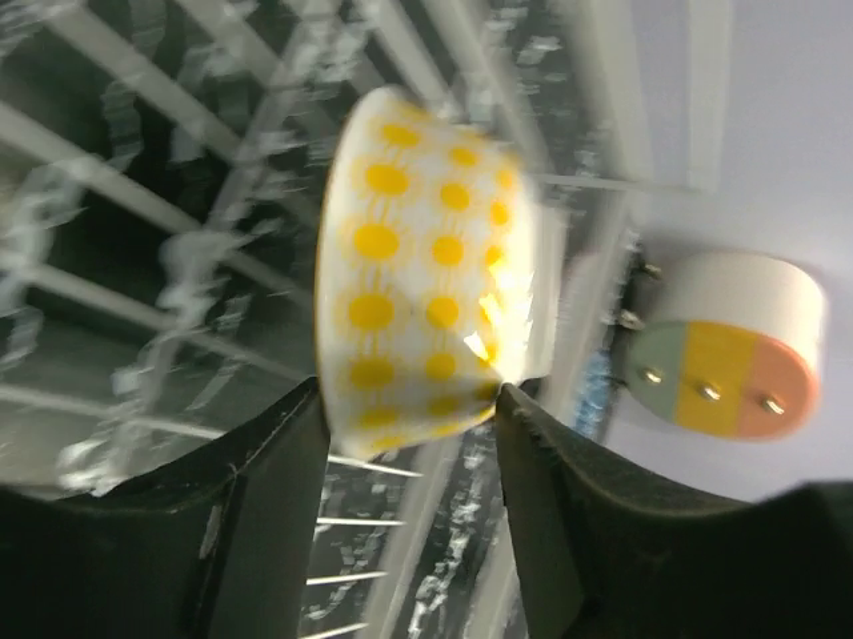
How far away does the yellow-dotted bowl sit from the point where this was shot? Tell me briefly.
The depth of the yellow-dotted bowl is 12.7 centimetres.
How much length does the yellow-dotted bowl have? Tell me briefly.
The span of the yellow-dotted bowl along its longest direction is 8.9 centimetres.
